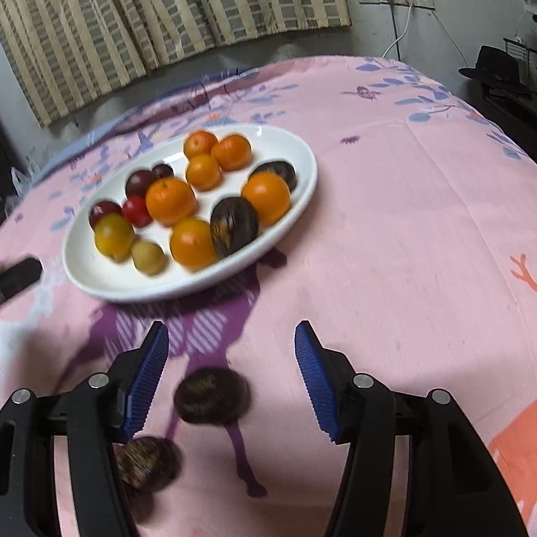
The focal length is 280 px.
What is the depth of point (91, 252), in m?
0.26
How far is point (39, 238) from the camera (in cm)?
36.2
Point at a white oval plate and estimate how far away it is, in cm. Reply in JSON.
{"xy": [100, 277], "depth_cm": 22.9}
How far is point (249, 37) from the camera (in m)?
0.75
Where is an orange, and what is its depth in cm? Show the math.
Pixel: (168, 197)
Edges: (148, 212), (191, 188)
Apparent size = √((191 - 148)² + (212 - 188)²) = 49 px
Actual size ≈ 4.4 cm
Depth = focal length · actual size / apparent size = 280 · 4.4 / 49 = 25.1 cm
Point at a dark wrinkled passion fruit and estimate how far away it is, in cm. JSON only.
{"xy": [280, 167], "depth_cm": 23.0}
